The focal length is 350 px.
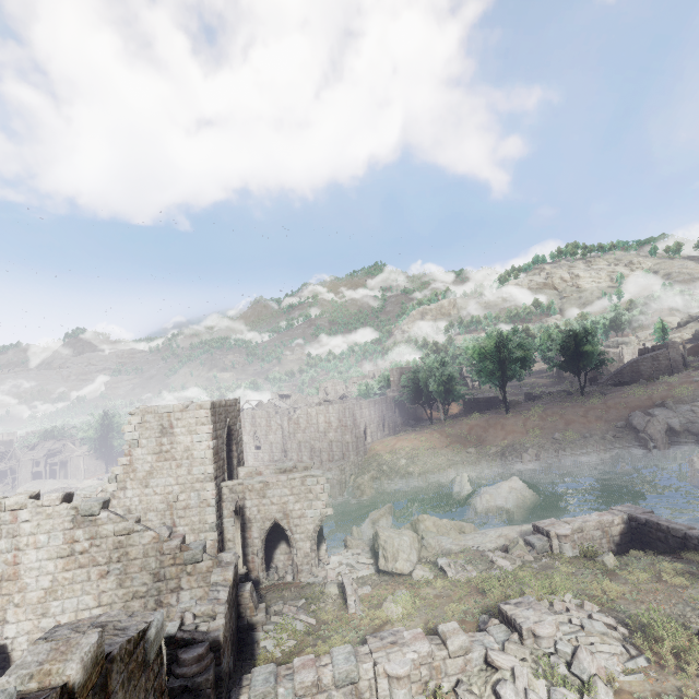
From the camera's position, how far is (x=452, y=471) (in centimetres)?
4031

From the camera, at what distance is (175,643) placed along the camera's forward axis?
8836 mm

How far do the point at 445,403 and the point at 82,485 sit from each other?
6614 cm

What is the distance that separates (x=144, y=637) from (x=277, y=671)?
6.58 meters

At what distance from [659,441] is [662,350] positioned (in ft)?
71.8

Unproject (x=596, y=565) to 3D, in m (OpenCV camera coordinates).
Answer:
(10.48, 9.14, 14.81)

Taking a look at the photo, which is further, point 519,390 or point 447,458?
point 519,390

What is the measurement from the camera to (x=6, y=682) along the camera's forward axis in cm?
350

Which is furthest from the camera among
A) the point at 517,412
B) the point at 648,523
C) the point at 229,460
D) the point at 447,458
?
the point at 517,412

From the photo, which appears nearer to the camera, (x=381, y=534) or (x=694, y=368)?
(x=381, y=534)

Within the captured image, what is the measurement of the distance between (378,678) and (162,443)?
1440cm

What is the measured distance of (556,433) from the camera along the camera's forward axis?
42656 mm

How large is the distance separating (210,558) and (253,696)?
221 inches

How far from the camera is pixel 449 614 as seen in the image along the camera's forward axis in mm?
13258

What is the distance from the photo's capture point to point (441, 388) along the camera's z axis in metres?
55.0

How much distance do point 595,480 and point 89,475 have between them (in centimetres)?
9003

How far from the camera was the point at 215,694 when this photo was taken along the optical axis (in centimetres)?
885

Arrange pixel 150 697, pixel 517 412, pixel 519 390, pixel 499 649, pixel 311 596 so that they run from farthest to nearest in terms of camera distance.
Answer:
pixel 519 390 → pixel 517 412 → pixel 311 596 → pixel 499 649 → pixel 150 697

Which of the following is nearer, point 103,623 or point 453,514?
point 103,623

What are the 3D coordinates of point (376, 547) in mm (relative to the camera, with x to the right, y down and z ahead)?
(1352, 10014, 17656)

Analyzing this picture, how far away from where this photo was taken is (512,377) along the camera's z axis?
1815 inches

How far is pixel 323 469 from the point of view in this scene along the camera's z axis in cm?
4662

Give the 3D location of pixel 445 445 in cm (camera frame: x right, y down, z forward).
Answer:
(1285, 1285, 4700)
